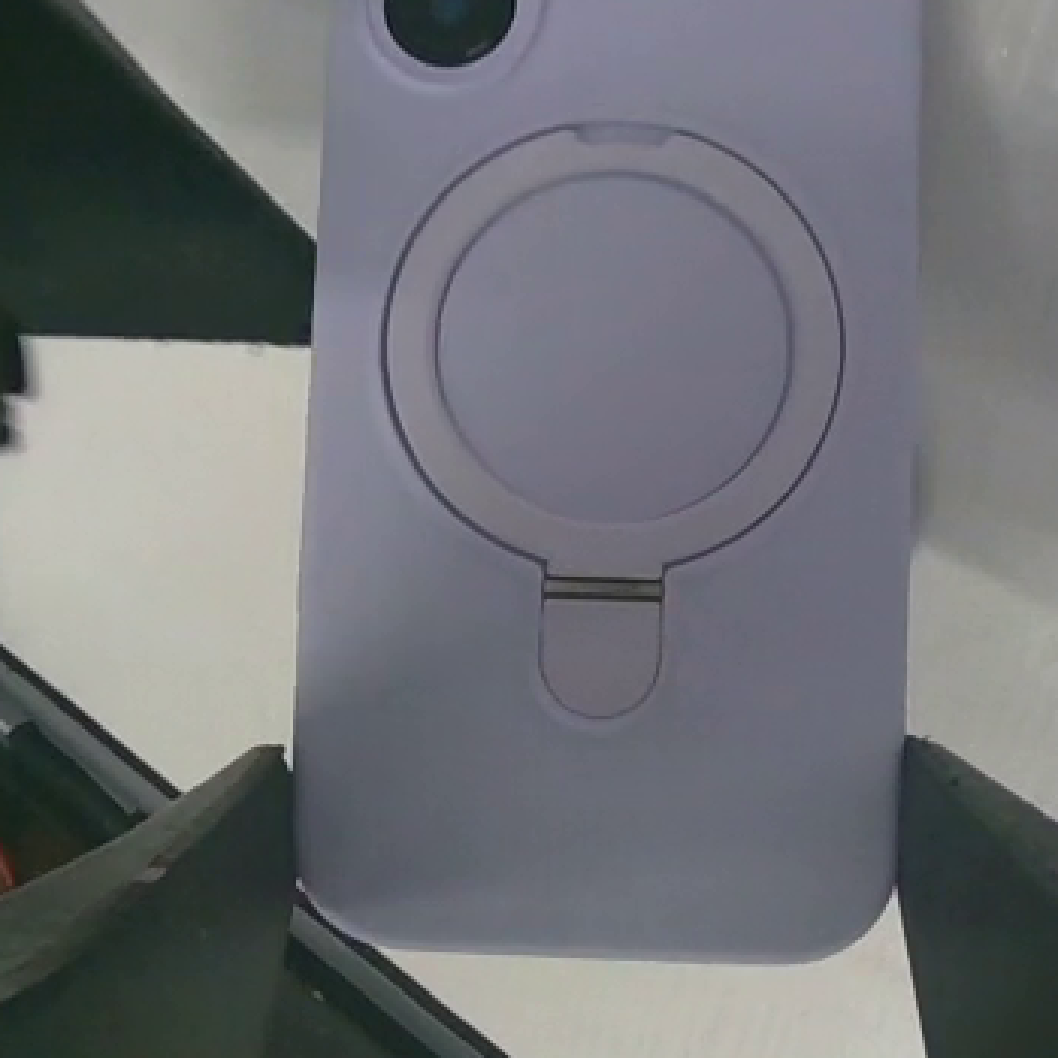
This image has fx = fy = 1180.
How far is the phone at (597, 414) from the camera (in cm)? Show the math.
Actual size ≈ 7.3 cm
Edges: (312, 402), (913, 429)
Apparent size = sqrt((913 - 312)^2 + (429 - 402)^2) = 602 px
Depth = focal length * actual size / apparent size = 1180 * 7.3 / 602 = 14.3 cm
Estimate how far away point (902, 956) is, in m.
0.23
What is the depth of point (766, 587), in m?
0.14
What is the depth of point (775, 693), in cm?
14.0
